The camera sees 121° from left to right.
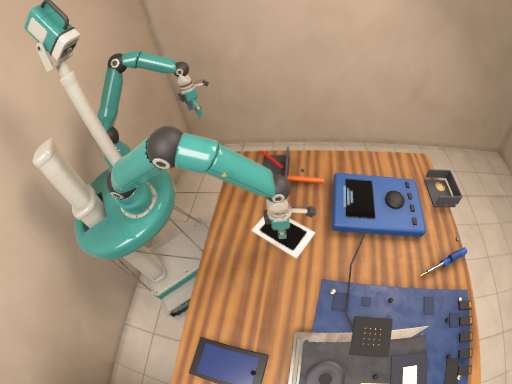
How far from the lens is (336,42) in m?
1.491

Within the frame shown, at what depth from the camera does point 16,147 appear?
680 millimetres

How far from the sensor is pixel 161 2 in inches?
53.56

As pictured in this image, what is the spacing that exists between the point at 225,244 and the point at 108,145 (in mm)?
576

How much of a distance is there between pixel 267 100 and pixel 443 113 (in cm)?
166.4

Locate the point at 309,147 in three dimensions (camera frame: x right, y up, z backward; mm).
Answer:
(502, 417, -2217)

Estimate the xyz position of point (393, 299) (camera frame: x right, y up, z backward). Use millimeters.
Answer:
(426, -333, -619)

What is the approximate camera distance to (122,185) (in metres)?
0.617

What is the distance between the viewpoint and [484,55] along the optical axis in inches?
45.21

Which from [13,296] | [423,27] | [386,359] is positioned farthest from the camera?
[423,27]

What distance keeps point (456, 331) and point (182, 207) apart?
6.443 feet

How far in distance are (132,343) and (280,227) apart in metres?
1.402

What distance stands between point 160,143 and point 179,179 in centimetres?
182.4

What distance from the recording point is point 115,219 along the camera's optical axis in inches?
33.12

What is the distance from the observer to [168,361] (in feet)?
3.870

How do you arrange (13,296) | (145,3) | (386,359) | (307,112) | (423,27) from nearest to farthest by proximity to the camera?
1. (386,359)
2. (13,296)
3. (423,27)
4. (145,3)
5. (307,112)

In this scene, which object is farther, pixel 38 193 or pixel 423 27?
pixel 423 27

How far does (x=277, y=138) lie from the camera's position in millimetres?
2299

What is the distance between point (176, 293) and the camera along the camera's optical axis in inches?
52.38

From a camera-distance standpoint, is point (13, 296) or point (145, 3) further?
point (145, 3)

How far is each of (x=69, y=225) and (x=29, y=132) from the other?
52.4 centimetres

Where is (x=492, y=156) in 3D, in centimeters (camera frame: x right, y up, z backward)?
(264.0, 39.6, -177.5)

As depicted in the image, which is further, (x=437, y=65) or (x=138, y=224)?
(x=437, y=65)
